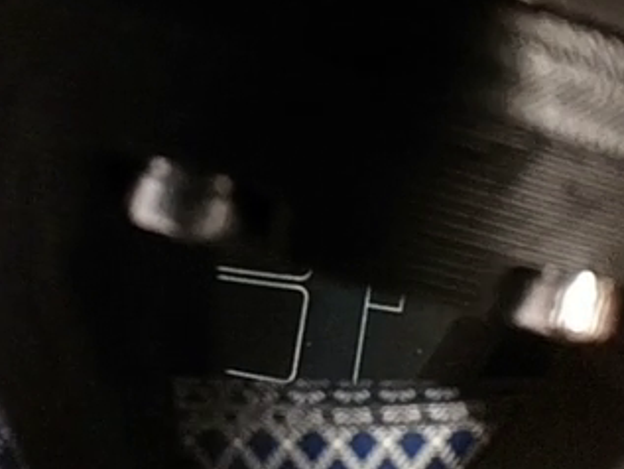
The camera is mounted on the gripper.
farther of the spot at (54,115) and the spot at (313,359): The spot at (313,359).
farther of the spot at (408,345) and the spot at (583,363): The spot at (408,345).
farther of the spot at (351,332) and the spot at (223,138): The spot at (351,332).
